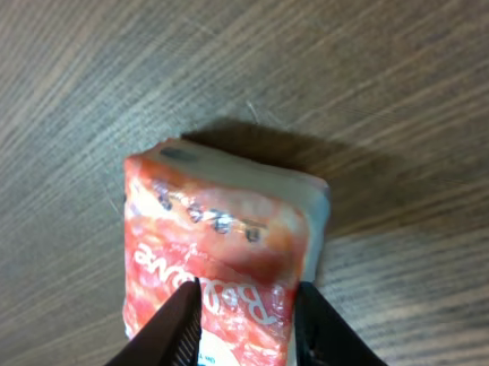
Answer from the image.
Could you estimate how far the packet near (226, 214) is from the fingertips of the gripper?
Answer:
The packet near (226, 214) is 24 mm away.
